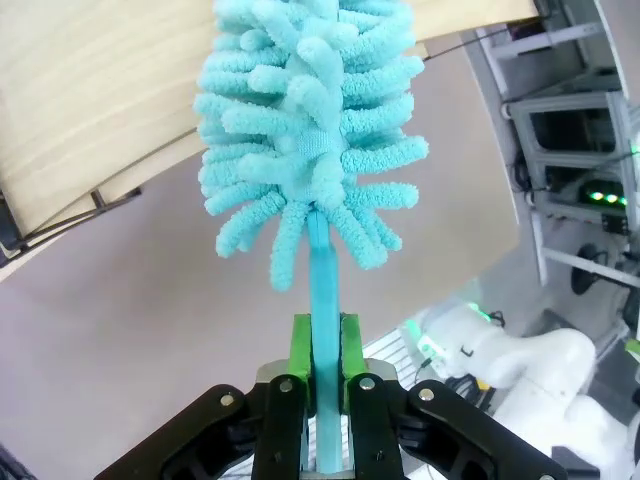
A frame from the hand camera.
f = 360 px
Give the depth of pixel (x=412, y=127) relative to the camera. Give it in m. Around 0.570 m.
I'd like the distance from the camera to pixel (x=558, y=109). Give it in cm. The depth is 130.4 cm.
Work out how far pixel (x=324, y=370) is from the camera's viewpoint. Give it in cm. Depth: 12.6 cm.
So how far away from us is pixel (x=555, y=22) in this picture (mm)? Roughly 1655 mm.
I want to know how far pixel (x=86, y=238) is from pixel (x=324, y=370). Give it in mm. About 489 mm apart.
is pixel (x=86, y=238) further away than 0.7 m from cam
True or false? False.
